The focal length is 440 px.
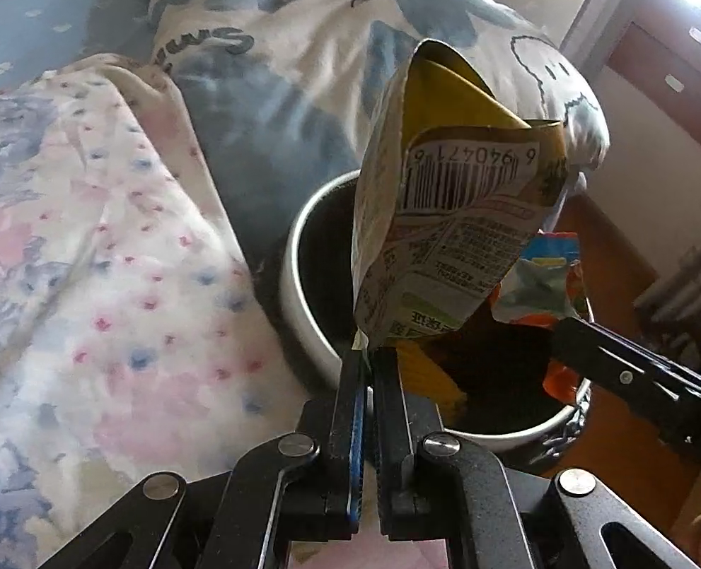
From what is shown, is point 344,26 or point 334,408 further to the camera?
point 344,26

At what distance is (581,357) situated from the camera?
5.81 inches

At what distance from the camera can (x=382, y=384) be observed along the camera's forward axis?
0.102 m

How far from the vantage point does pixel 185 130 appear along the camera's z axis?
0.306 m

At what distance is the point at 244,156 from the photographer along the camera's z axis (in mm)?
313

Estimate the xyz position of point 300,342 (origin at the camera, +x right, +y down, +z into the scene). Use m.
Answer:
(-0.024, 0.028, 0.207)

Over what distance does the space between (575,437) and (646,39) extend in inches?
58.65

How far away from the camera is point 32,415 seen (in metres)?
0.150

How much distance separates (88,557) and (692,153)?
1594 mm

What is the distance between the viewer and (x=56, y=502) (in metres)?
0.133

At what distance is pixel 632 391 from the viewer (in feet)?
0.410

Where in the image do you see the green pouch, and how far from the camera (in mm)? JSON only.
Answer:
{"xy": [442, 225], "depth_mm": 87}

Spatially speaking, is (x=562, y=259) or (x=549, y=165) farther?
(x=562, y=259)

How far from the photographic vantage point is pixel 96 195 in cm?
23.5

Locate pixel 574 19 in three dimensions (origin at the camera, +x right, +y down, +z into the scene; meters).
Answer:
(0.432, -0.503, 0.644)

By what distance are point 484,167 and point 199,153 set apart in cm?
27.8

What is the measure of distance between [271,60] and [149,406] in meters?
0.307
